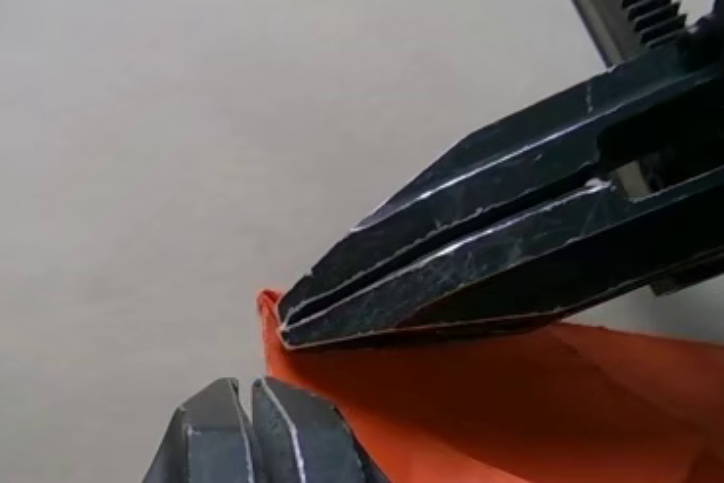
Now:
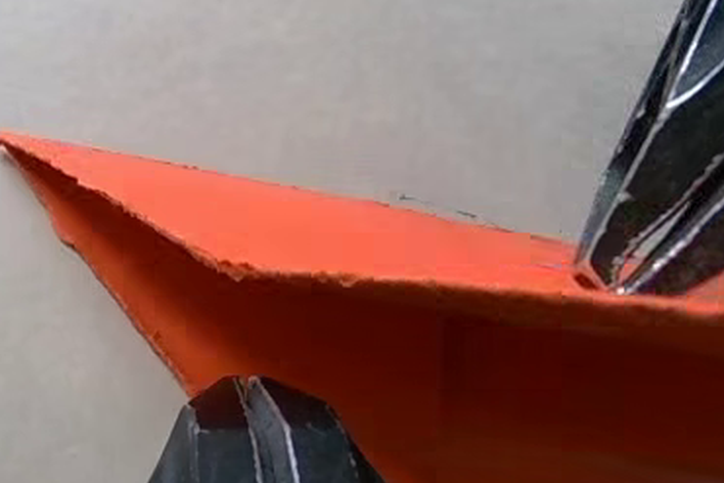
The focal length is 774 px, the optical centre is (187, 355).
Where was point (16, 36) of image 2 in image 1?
[184, 237]
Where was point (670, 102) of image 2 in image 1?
moved
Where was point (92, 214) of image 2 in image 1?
hidden
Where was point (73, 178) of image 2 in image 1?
hidden
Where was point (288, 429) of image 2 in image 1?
on the gripper
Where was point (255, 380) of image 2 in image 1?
on the gripper
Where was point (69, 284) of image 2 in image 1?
out of view
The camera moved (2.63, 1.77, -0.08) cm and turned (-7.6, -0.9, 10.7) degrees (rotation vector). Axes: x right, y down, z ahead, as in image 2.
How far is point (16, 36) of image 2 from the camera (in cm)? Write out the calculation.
Same point in image 1: (184, 237)
Lens distortion: small
Corrected for the turn = (184, 237) rotated by (7.6, 0.9, -10.7) degrees = (164, 131)
Shift in x = 164 - 16 = 148 px
Pixels from centre = 164 - 187 = -23 px
Depth = (focal length * move right - pixels from centre * move ahead) / shift = (774 * 2.63 - (-23) * (-0.08)) / 148 = (2035.62 - 1.84) / 148 = 2033.78 / 148 = 13.7 cm
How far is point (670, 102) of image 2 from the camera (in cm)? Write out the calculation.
Same point in image 1: it moved, so can't triangulate
Estimated depth ~ 7.7 cm
